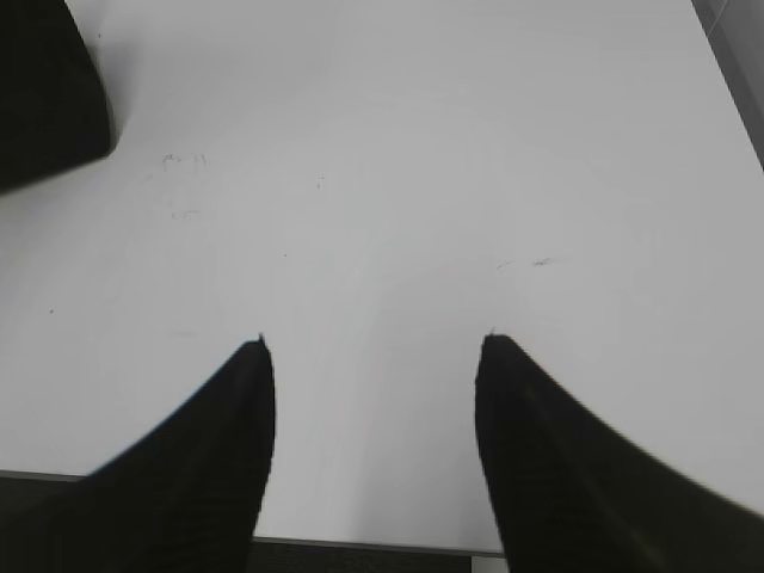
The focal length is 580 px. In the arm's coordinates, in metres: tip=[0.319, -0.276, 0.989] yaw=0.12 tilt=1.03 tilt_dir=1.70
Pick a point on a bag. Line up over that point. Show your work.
Bag: at (48, 97)
Where the gripper would land: (380, 556)
Offset right in the picture ≈ -0.224 m
Offset up in the picture ≈ 0.283 m
Picture right, in the arm's axes = (cos(yaw), sin(yaw)) = (cos(0.12), sin(0.12)) = (0.993, 0.120)
Picture up, in the arm's axes = (-sin(yaw), cos(yaw)) = (-0.120, 0.993)
Move = offset right × picture right + offset up × picture up = -0.224 × (0.993, 0.120) + 0.283 × (-0.120, 0.993) = (-0.256, 0.254) m
Goal = tip + move = (0.319, -0.276) + (-0.256, 0.254) = (0.063, -0.022) m
Distance to move = √((-0.256)² + 0.254²) = 0.361 m
Already lined up (within 0.02 m)? 0.361 ≥ 0.02, so no
